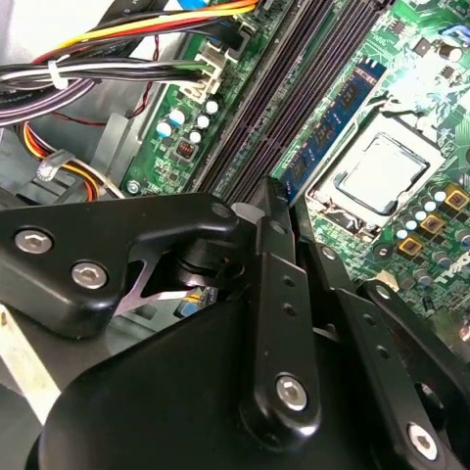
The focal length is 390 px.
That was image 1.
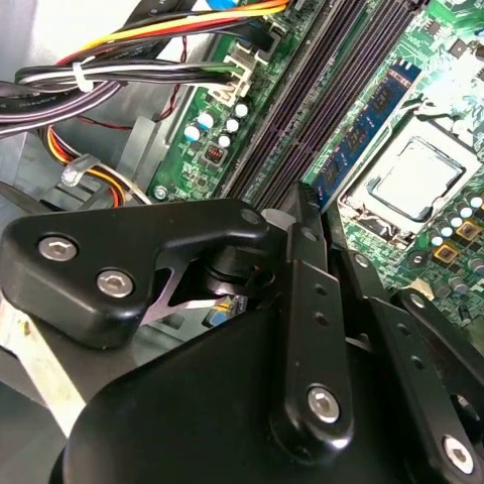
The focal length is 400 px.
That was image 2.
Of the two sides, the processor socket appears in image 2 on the right.
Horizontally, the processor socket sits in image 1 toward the right.
